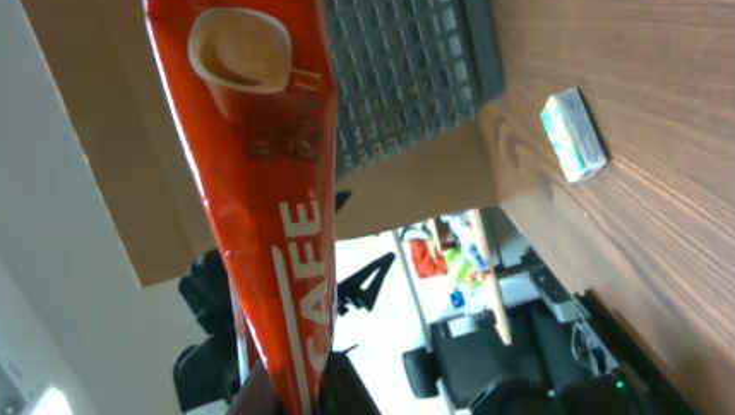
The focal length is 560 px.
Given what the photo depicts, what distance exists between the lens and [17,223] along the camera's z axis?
2571mm

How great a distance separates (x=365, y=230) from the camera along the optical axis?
1.090 metres

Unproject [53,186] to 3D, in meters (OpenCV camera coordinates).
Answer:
(-1.513, -0.100, 2.524)

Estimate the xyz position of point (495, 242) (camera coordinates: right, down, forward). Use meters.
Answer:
(0.559, 0.151, 2.554)

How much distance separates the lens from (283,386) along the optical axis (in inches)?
3.07

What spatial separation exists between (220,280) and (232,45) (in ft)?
1.892

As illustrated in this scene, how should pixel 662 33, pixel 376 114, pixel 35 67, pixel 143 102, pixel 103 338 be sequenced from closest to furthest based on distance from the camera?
pixel 662 33, pixel 376 114, pixel 143 102, pixel 35 67, pixel 103 338

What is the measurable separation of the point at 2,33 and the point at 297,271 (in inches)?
110.04

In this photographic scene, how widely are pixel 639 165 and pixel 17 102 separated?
2.667m

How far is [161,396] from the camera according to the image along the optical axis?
3.035 meters

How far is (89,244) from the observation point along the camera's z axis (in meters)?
2.657

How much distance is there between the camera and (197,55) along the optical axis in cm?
7.9

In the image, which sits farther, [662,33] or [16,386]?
[16,386]

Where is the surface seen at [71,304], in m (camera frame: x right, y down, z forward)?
(-1.544, 0.507, 2.766)

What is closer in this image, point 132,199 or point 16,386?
point 132,199

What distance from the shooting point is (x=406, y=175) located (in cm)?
104.6

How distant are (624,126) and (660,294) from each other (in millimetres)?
147

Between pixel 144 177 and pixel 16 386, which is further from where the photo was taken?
pixel 16 386

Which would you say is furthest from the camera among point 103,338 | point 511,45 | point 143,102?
point 103,338

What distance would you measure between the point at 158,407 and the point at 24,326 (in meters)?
0.854

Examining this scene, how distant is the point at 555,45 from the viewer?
21.01 inches

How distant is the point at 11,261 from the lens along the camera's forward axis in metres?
2.638

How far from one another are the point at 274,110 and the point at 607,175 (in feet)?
1.603
